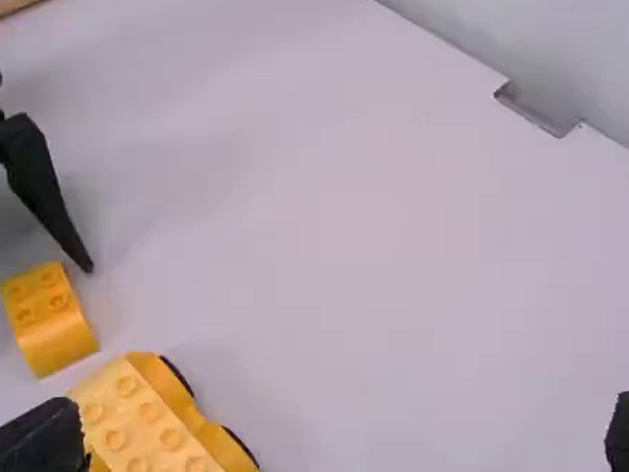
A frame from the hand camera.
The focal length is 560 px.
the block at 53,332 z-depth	27 cm
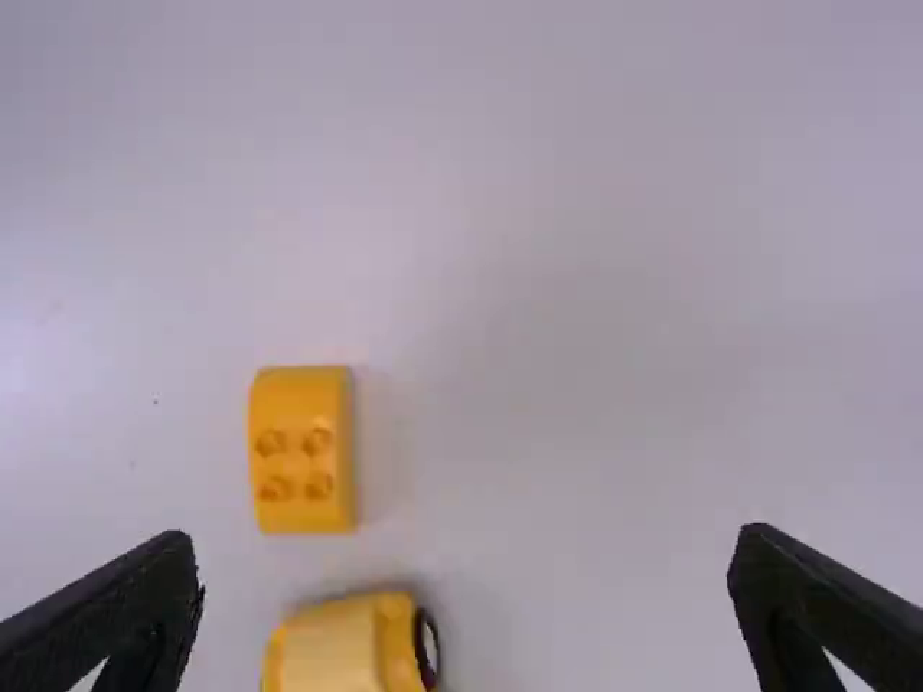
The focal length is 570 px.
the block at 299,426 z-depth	19 cm
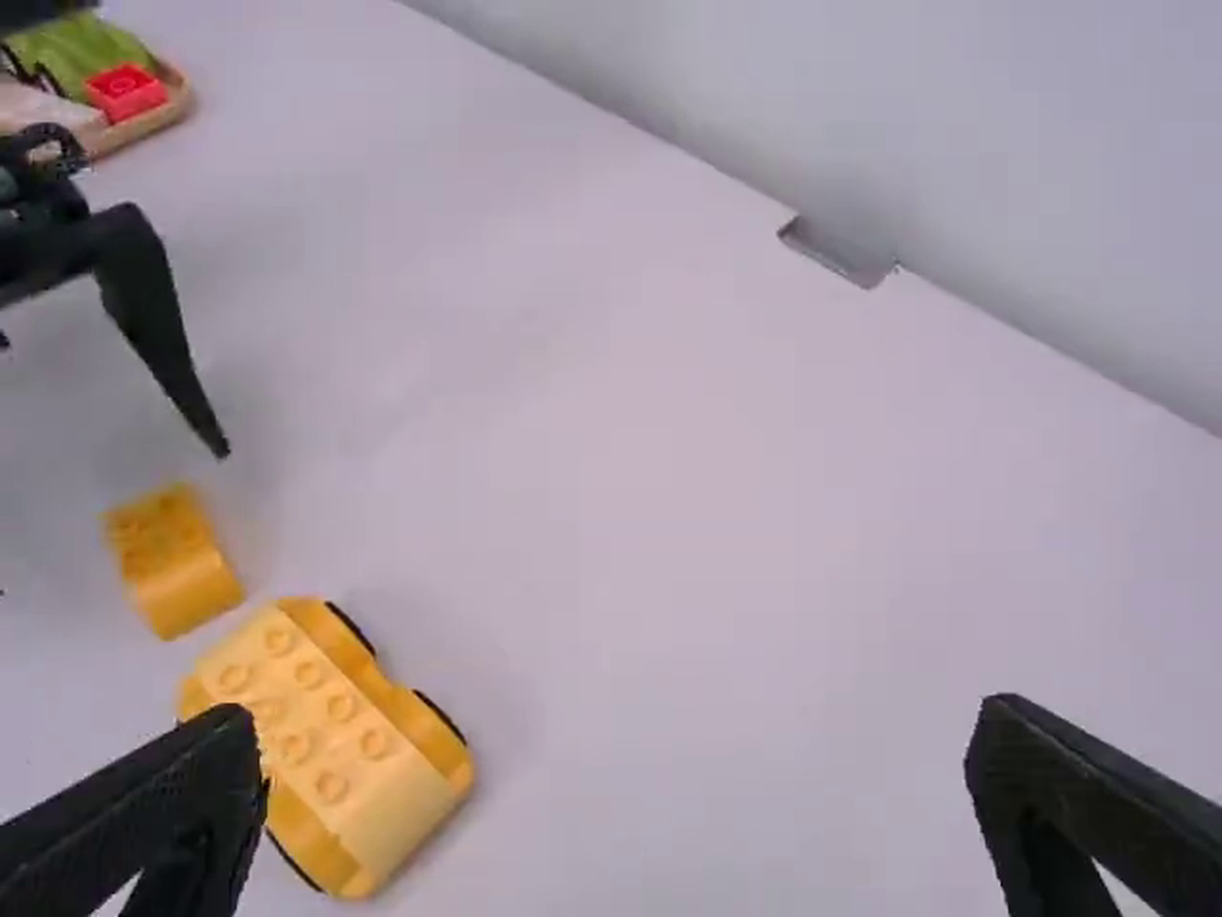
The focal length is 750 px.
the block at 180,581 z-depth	27 cm
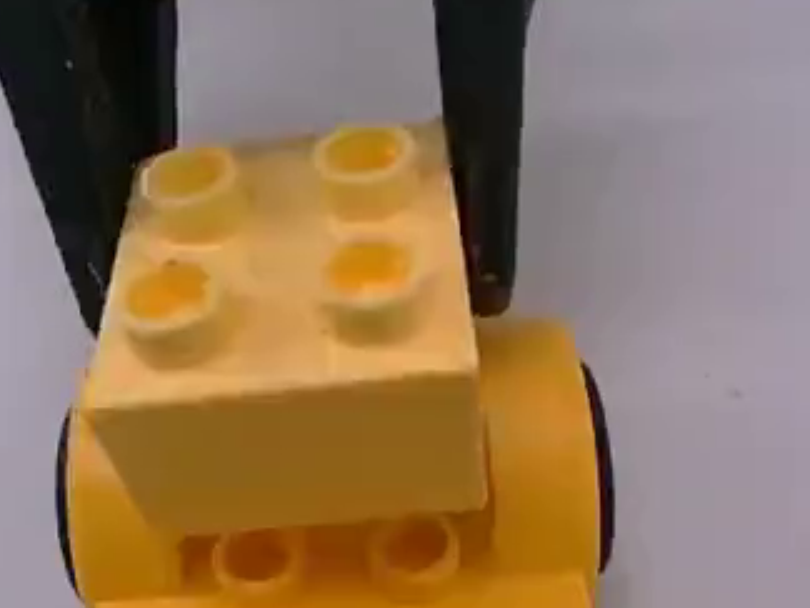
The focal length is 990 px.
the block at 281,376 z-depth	8 cm
